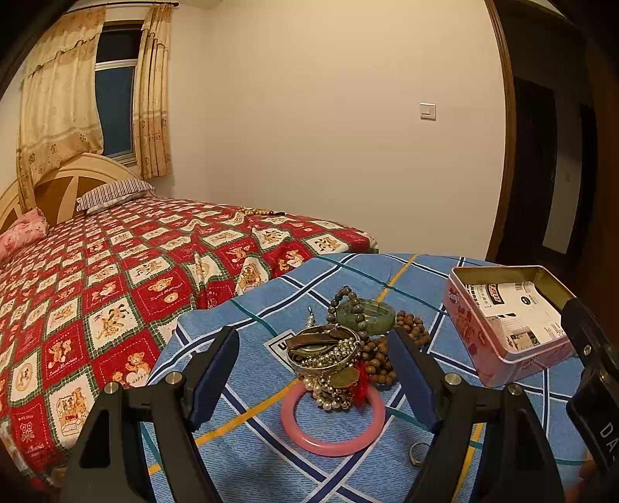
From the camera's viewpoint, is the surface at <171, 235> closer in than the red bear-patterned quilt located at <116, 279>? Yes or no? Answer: No.
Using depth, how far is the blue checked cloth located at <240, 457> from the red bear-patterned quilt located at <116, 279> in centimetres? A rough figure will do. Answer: 37
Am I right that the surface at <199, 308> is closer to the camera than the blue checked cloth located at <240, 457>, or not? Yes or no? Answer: No.
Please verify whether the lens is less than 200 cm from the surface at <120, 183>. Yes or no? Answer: Yes.
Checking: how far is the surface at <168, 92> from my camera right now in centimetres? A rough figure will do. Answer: 141
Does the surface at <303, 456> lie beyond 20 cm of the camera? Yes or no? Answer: No.
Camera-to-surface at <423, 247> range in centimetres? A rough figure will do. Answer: 128
